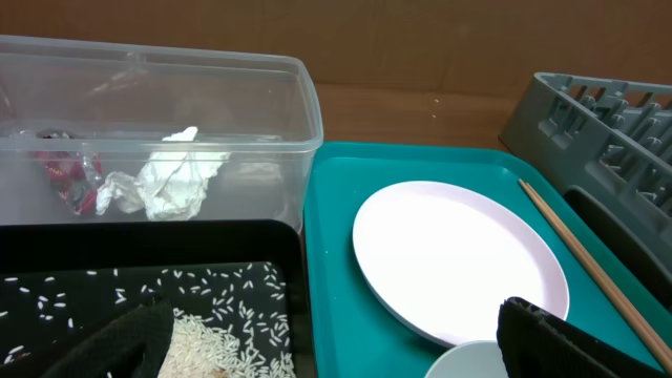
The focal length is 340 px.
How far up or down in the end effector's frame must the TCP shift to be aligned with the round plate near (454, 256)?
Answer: 125 millimetres down
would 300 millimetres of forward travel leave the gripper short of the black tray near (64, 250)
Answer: No
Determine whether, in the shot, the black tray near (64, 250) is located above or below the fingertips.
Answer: Above
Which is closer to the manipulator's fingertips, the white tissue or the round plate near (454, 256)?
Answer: The white tissue
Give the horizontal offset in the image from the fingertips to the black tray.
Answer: 197 millimetres left
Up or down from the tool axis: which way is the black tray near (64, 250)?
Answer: Down
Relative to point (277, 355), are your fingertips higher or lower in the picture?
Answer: Higher
